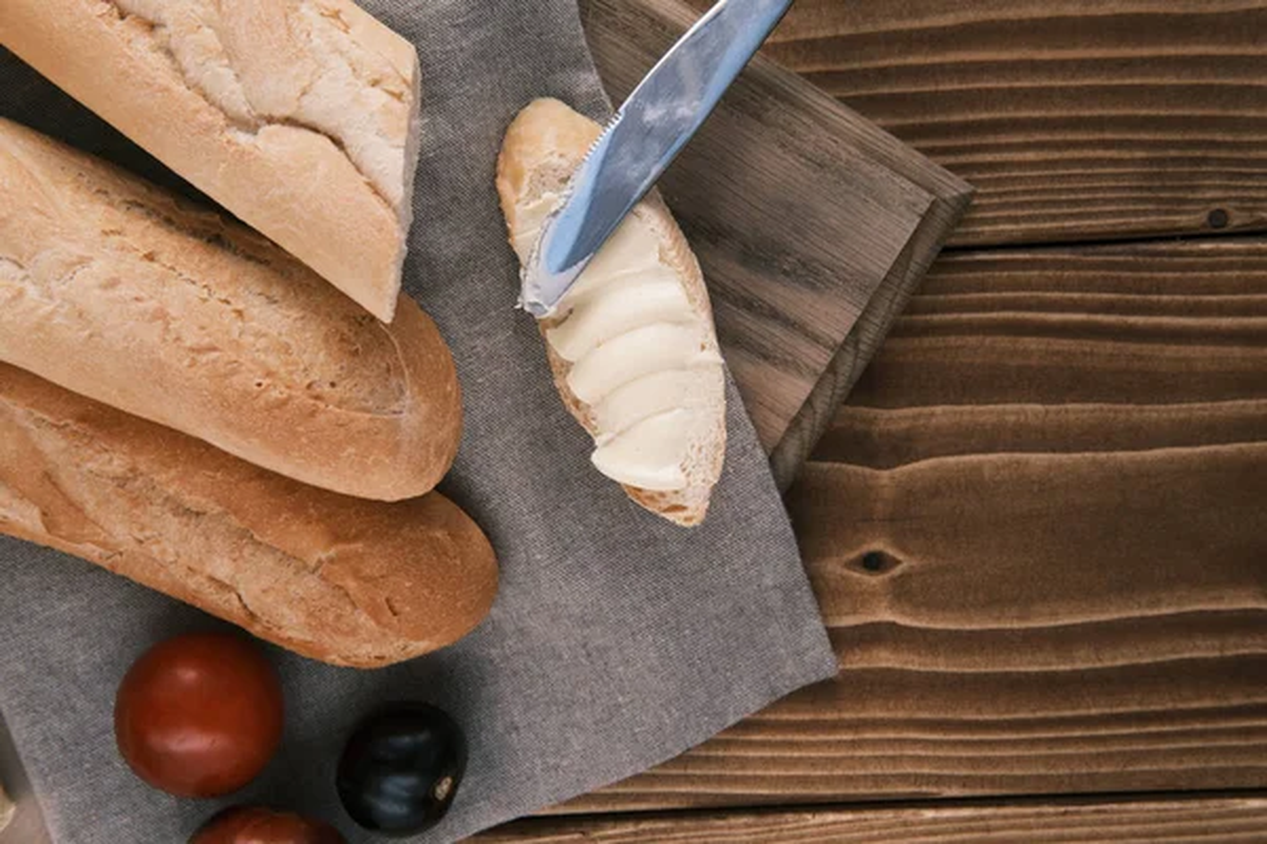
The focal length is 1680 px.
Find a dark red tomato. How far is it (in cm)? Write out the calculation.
Location: (199, 714)
Endpoints: (127, 762), (271, 667)
Apparent size = √((271 - 127)² + (762 - 667)²) = 173 px
True size ≈ 4.9 cm
Depth = focal length · true size / apparent size = 1680 · 4.9 / 173 = 47.6 cm
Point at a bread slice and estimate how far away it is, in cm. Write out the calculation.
Location: (552, 171)
Endpoints: (531, 104), (704, 513)
Apparent size = √((704 - 531)² + (513 - 104)²) = 444 px
True size ≈ 12.3 cm
Depth = focal length · true size / apparent size = 1680 · 12.3 / 444 = 46.5 cm
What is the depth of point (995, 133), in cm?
50.2
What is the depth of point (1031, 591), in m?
0.52
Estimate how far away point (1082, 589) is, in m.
0.52
